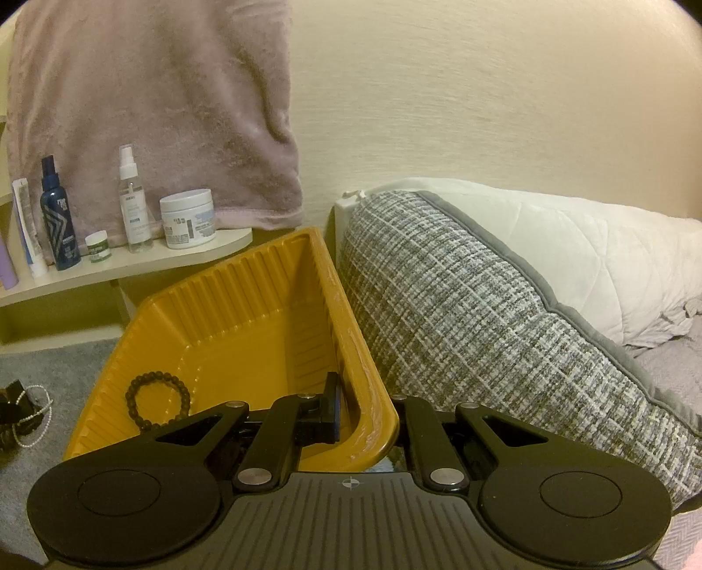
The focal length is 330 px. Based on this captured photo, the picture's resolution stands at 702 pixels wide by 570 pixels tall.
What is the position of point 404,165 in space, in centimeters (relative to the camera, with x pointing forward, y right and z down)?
(44.7, 7.8, -20.3)

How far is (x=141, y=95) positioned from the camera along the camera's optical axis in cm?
26.5

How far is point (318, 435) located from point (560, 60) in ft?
2.42

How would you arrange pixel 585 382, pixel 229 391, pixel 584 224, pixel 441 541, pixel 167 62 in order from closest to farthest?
pixel 441 541 < pixel 585 382 < pixel 229 391 < pixel 167 62 < pixel 584 224

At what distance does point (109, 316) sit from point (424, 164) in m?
0.52

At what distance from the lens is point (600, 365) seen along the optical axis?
5.32 inches

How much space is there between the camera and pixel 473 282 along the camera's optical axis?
20.0 centimetres

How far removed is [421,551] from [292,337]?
0.23m

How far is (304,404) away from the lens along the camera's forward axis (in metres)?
0.09

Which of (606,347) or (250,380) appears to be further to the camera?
(250,380)

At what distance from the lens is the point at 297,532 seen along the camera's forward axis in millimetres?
41

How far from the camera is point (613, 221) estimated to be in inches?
16.84

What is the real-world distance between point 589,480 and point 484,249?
0.20m

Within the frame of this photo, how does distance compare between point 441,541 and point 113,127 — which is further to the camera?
point 113,127

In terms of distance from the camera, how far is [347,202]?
407mm

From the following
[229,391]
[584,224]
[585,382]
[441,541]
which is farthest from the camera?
[584,224]

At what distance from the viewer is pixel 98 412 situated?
0.513 ft

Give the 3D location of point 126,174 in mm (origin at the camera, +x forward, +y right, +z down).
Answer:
(279, -251, -142)

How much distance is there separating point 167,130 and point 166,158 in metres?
0.04

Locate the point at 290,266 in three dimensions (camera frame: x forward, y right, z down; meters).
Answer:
(0.315, -0.060, -0.035)

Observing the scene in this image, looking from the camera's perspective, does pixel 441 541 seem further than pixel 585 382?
No

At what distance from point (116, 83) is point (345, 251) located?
13.86 inches

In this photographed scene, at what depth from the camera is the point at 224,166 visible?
34.3 cm
